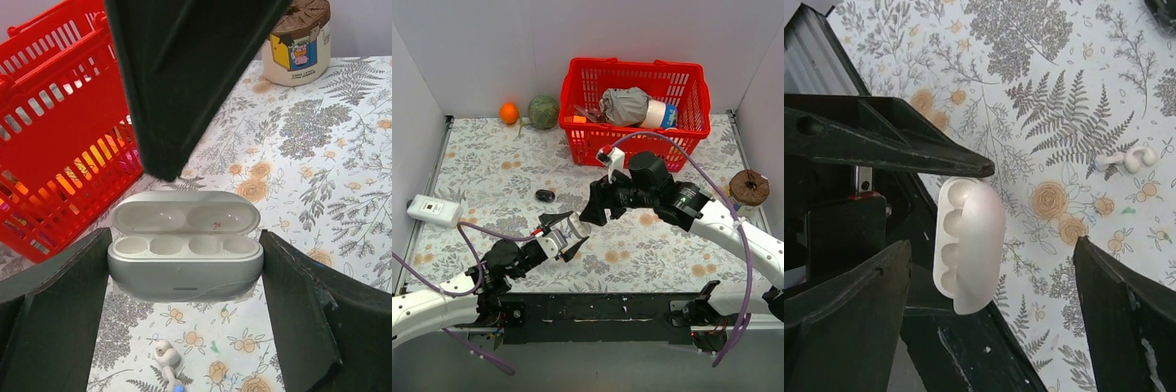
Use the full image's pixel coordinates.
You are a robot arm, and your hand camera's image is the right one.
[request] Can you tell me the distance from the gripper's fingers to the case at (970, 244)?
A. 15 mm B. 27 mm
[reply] B
